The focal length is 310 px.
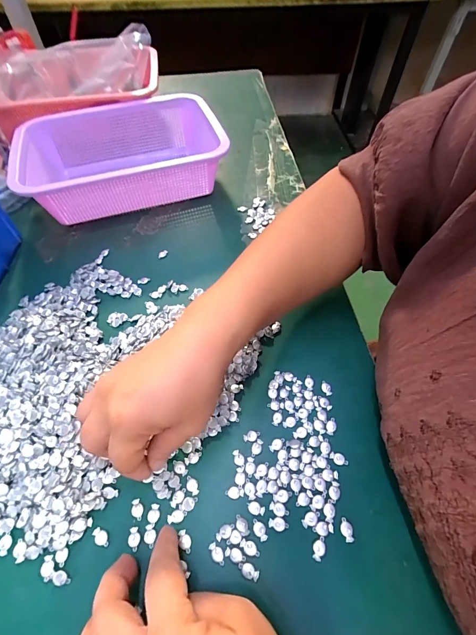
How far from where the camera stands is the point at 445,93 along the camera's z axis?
0.205 meters

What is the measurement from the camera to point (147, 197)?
404 mm

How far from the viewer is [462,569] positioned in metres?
0.158

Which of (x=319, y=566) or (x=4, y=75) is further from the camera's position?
(x=4, y=75)

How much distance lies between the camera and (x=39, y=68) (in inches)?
20.06

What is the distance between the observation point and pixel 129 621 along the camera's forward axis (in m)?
0.160

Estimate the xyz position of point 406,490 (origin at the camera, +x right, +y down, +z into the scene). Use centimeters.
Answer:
(11.3, 11.5, 20.4)

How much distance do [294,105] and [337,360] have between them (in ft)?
7.894

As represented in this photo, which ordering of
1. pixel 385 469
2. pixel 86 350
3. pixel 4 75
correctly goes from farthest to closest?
pixel 4 75, pixel 86 350, pixel 385 469

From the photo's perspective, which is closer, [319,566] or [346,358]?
[319,566]

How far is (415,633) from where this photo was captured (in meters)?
0.187

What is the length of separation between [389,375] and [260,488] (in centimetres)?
13.0

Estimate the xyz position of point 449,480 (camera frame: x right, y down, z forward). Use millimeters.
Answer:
(117, 91, 169)

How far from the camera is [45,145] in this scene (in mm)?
442

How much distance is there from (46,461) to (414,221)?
0.331 metres

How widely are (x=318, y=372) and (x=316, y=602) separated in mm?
162

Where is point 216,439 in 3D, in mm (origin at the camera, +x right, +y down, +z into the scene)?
(-18, 103, 257)

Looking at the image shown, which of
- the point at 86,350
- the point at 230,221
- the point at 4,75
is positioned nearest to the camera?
the point at 86,350

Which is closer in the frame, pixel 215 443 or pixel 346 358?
pixel 215 443

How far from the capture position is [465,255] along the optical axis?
0.611ft

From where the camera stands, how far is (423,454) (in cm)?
18.7

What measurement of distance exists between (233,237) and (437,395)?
29.6cm

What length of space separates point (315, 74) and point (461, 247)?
224.9 centimetres
